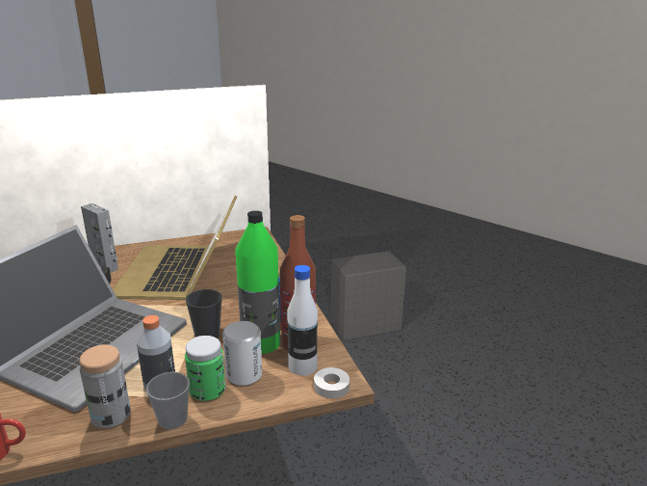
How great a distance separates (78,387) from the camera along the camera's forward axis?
1025mm

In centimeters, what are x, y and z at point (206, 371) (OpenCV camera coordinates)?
(-21.8, 23.9, 98.3)

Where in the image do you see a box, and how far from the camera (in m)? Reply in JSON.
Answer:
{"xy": [100, 235], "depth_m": 1.429}

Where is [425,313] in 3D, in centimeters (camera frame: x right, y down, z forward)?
(51.0, 35.7, 273.2)

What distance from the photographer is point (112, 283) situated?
1431mm

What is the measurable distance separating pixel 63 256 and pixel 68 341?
0.702ft

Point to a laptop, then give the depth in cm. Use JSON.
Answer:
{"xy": [48, 316], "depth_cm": 117.5}

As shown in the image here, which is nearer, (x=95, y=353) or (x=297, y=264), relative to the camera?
(x=95, y=353)

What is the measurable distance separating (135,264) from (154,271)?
0.258ft

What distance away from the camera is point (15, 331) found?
110.7 centimetres

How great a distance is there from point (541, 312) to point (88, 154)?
2253 mm

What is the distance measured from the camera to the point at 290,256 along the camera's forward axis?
1089mm

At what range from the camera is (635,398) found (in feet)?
7.19

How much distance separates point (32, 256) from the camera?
118.0 centimetres

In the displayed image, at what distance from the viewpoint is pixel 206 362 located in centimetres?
97.9

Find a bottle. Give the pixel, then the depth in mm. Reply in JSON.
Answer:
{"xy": [154, 350], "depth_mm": 996}

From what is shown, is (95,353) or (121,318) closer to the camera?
(95,353)

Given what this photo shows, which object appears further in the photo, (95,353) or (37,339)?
(37,339)

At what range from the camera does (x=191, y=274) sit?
1.46 meters

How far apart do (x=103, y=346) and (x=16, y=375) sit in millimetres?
269
